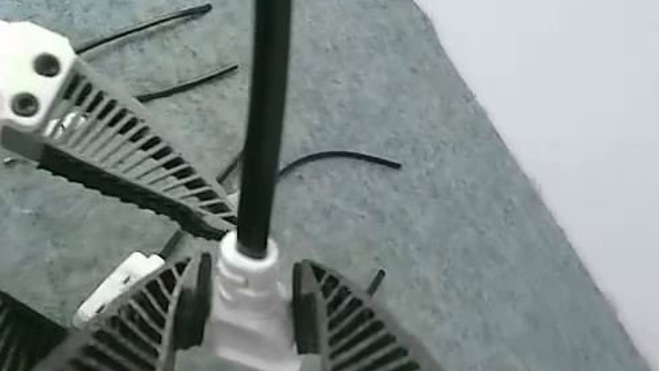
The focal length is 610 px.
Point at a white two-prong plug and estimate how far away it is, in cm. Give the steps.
Pixel: (247, 327)
Edge pixels: (212, 298), (290, 309)
Span in the image = sqrt((290 - 212)^2 + (309 - 298)^2) = 79 px
True span: about 1.6 cm
Distance = focal length * true span / span in the image = 610 * 1.6 / 79 = 12.4 cm
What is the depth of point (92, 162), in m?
0.147
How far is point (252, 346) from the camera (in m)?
0.122
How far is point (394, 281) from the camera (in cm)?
43.0
